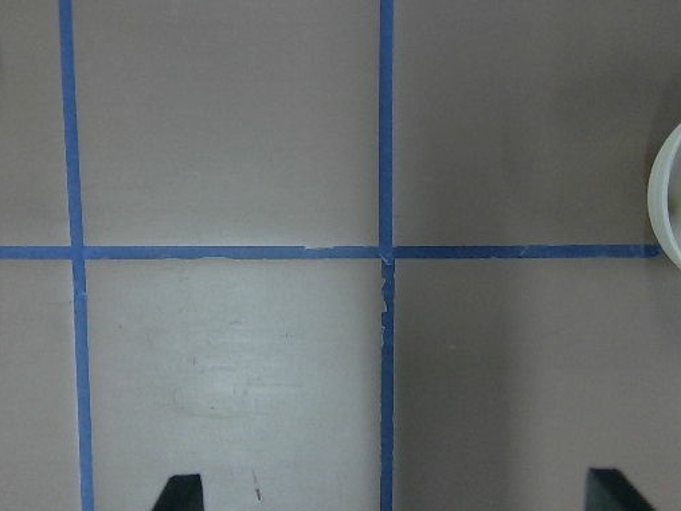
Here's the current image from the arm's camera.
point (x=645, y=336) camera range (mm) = 480
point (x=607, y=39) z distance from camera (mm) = 460
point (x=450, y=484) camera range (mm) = 494
